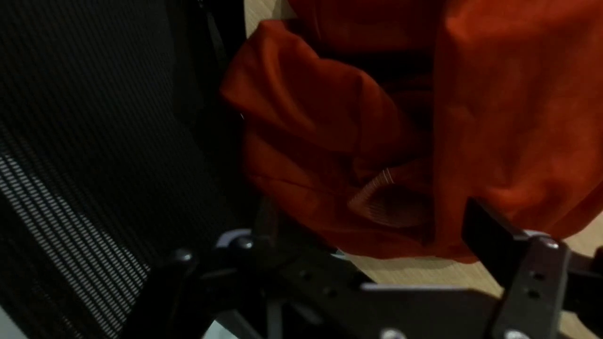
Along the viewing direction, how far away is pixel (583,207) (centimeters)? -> 29.2 centimeters or so.
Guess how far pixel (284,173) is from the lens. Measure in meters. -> Estimated at 0.380 meters.
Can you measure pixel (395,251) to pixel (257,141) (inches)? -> About 7.7 inches apart.
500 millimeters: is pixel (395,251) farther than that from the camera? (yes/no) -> no
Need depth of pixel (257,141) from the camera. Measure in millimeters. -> Its depth is about 374 millimeters.
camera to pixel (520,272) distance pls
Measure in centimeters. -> About 9.3 centimeters from the camera.
